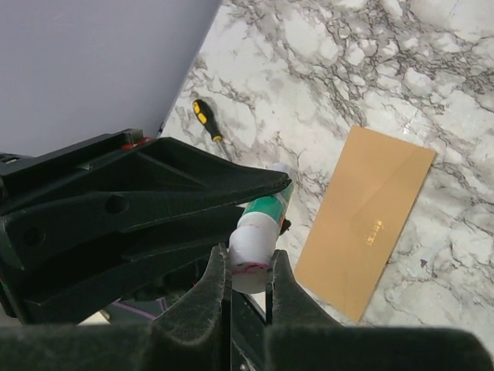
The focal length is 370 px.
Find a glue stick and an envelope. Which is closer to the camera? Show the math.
Glue stick: pixel (253, 243), depth: about 14.4 cm
Envelope: pixel (380, 171), depth: about 43.5 cm
Comparison: 14.4 < 43.5
Closer to the camera: glue stick
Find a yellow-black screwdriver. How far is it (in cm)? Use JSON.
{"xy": [202, 111], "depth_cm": 60.7}
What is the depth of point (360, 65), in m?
0.457
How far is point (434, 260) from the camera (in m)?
0.396
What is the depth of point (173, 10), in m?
0.622
